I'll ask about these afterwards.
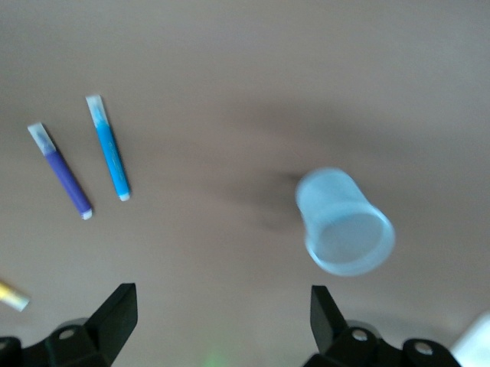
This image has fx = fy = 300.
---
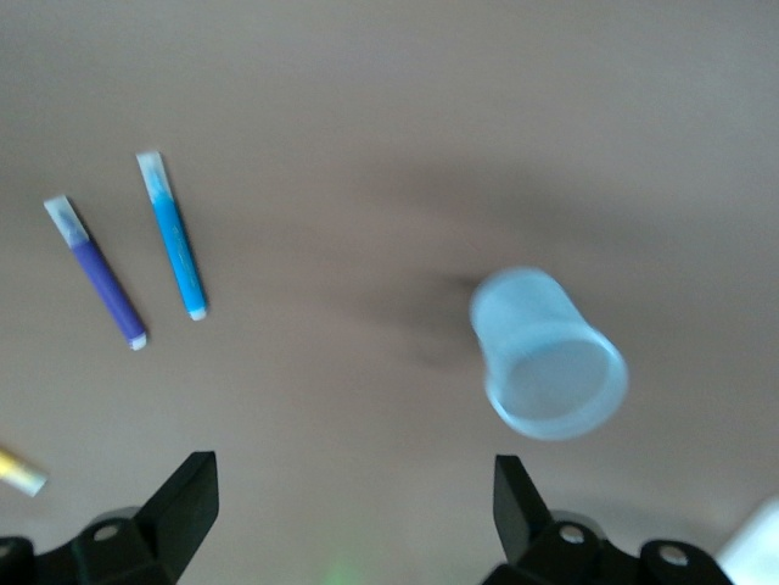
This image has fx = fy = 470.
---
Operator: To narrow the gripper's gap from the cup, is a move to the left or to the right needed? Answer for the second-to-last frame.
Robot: right
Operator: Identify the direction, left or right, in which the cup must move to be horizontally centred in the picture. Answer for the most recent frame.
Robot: left
